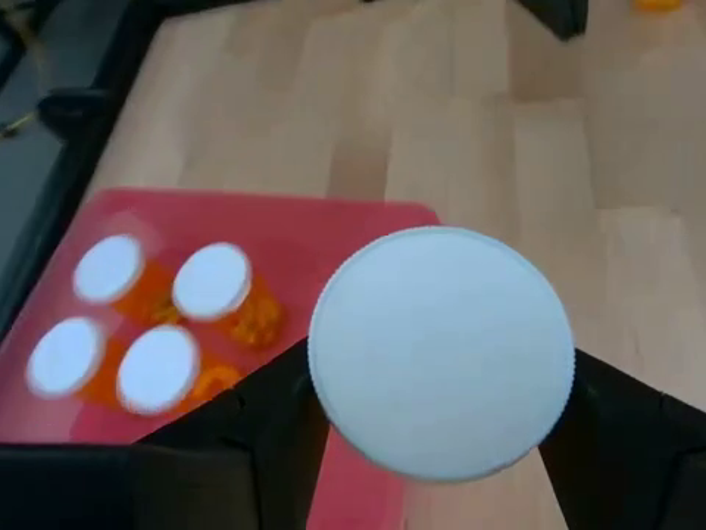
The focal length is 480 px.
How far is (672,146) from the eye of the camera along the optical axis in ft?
1.01

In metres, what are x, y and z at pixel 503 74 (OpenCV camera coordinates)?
(0.121, -0.152, 0.376)

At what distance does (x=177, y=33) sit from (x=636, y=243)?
1.651ft

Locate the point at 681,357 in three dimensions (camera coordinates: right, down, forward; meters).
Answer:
(0.181, 0.051, 0.253)

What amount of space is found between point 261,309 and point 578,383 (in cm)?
23.6

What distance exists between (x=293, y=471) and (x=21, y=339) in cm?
29.8

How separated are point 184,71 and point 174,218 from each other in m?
0.23

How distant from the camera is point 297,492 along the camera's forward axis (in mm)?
79

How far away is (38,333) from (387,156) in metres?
0.27

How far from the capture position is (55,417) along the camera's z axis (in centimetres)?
32.4

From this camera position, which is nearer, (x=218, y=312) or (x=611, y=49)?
(x=218, y=312)

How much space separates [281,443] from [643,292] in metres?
0.27

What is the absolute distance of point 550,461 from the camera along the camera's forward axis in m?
0.09

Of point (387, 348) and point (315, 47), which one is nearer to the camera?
point (387, 348)

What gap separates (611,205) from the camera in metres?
0.30

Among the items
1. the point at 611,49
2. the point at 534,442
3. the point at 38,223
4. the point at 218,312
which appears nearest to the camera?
the point at 534,442

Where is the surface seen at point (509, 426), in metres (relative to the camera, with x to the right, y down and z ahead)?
(0.025, 0.025, 0.074)

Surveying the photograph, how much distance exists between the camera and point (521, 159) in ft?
1.10

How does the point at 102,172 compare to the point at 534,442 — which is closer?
the point at 534,442

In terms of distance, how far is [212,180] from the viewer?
41.1 centimetres

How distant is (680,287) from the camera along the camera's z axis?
0.27 metres

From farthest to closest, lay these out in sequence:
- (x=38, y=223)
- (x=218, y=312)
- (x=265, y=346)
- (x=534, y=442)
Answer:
(x=38, y=223), (x=265, y=346), (x=218, y=312), (x=534, y=442)

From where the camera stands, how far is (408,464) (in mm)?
74
